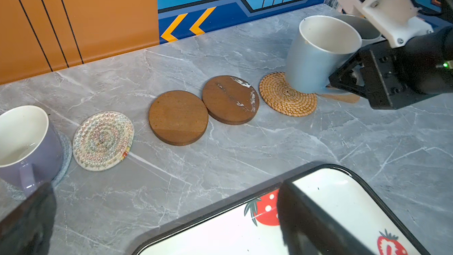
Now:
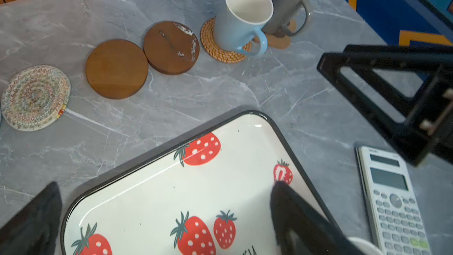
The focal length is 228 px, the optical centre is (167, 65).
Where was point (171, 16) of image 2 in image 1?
[227, 71]
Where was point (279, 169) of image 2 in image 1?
[386, 243]
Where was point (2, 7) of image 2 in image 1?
[81, 66]
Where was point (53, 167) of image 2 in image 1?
[115, 210]
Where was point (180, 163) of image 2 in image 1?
[251, 221]
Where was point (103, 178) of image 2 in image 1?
[165, 229]
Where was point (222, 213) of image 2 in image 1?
out of view
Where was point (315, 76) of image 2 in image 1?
[403, 132]
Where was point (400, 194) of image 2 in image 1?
out of view
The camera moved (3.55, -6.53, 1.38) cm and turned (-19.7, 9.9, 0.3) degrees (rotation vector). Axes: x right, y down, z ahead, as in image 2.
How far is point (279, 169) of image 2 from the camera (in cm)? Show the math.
Match in image 1: (386, 243)
Lens distortion: small, but non-square pixels can throw off triangulation
Depth ≈ 36.8 cm
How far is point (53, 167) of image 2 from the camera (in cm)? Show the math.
Match in image 1: (115, 210)
Lens distortion: small, but non-square pixels can throw off triangulation
Depth ≈ 33.8 cm
